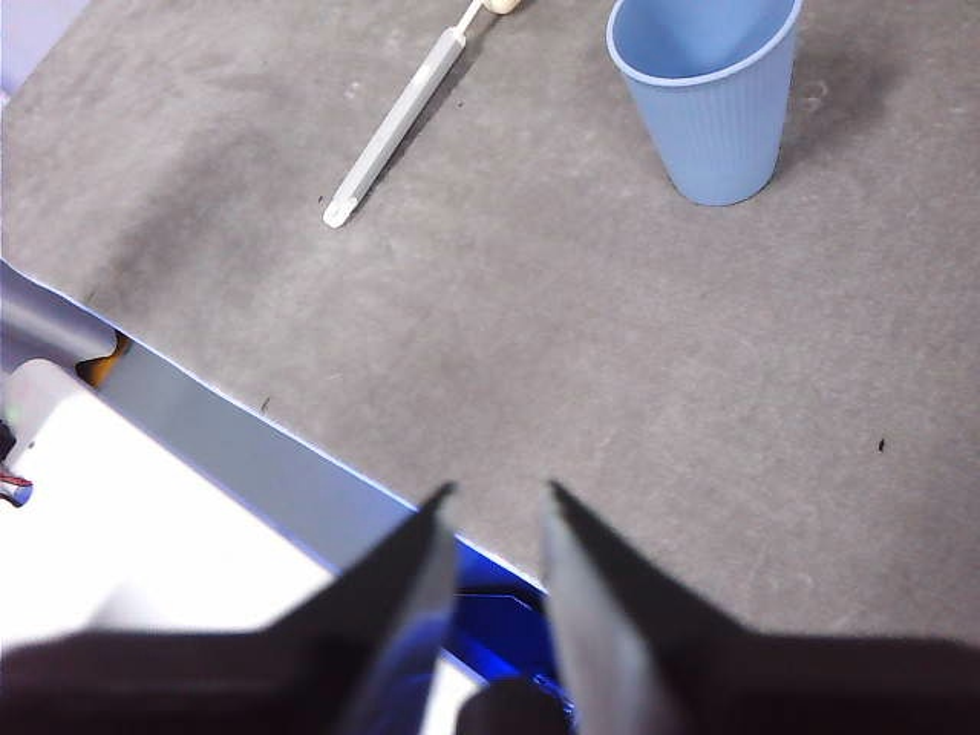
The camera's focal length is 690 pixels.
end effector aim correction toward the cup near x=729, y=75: 93 millimetres right; 80 millimetres up
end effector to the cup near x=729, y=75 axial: 191 millimetres
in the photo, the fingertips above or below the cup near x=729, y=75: below
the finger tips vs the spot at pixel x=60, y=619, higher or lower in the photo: higher
